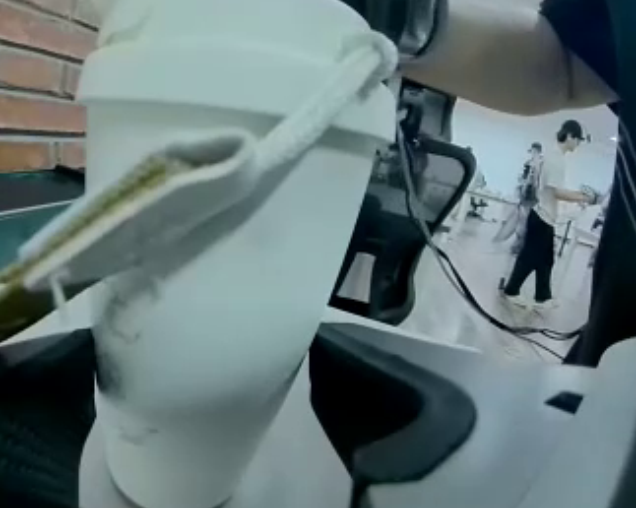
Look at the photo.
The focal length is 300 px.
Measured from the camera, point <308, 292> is 8 centimeters away.
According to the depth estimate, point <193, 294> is 5 centimeters from the camera.
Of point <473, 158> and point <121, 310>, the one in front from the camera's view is point <121, 310>.
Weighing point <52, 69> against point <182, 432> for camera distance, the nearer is point <182, 432>.
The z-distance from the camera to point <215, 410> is 8 centimeters.
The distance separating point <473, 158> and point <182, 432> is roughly 94 centimeters.
